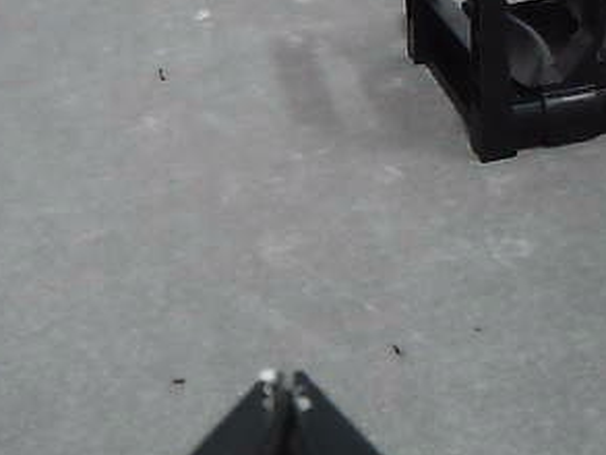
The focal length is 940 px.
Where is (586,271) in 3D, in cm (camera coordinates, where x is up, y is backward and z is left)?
(-1.6, -33.4, -10.0)

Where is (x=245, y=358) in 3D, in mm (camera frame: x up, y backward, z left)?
(-44, -314, 19)

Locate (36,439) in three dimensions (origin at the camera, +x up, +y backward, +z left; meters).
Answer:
(-0.066, -0.293, 0.083)

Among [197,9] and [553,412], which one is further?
[197,9]

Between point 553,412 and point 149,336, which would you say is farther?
point 149,336

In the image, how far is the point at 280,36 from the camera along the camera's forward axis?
1.751ft

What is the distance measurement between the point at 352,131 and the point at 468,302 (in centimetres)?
13.2

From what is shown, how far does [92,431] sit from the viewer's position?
0.964 ft

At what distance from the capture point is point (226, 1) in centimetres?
58.6

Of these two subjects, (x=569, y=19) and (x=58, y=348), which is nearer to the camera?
(x=58, y=348)

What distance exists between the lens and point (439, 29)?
449mm

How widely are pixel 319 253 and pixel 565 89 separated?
12.9cm

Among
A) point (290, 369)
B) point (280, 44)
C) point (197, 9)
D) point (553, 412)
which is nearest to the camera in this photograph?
point (553, 412)

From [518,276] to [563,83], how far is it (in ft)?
0.340

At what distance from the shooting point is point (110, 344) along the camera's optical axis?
0.327 m

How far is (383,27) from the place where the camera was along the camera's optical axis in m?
0.526

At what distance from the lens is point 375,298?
0.333 m

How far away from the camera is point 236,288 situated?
1.136 feet

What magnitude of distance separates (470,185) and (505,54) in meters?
0.054

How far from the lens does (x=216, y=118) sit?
1.500ft

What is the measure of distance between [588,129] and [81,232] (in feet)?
0.714

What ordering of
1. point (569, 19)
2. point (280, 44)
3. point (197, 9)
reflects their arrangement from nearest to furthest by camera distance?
1. point (569, 19)
2. point (280, 44)
3. point (197, 9)

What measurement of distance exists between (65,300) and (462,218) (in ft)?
0.510
